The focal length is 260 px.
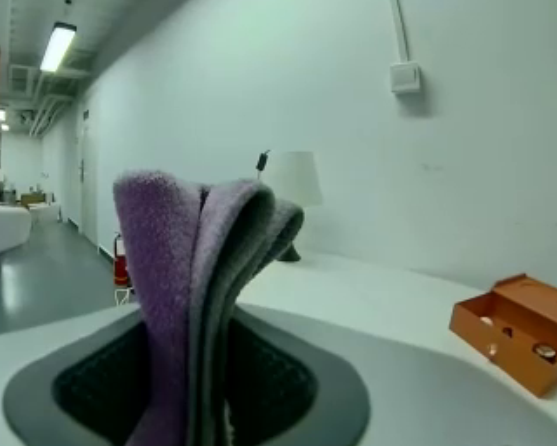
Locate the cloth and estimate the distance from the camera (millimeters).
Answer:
(180, 314), 84 millimeters

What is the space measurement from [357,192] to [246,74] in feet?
2.360

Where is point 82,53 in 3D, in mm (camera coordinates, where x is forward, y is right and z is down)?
(2228, -2350, -2128)

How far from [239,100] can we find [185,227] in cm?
121.3

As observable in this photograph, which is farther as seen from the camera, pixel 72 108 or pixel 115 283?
pixel 72 108

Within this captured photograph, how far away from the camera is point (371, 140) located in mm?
873

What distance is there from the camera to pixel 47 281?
1772 millimetres

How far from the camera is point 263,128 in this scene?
1.102m

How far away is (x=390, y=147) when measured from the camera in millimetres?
843

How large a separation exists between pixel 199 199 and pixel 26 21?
3208mm

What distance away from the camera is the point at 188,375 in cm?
8.5

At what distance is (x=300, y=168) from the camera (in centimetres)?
81.1

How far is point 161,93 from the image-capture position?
59.79 inches

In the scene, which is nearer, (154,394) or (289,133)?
(154,394)

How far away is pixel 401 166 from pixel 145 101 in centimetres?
174.2

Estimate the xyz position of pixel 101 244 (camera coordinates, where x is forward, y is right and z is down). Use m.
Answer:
(2.599, -1.982, 0.328)

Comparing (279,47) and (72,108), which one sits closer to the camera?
(279,47)

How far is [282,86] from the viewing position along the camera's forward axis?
1013mm
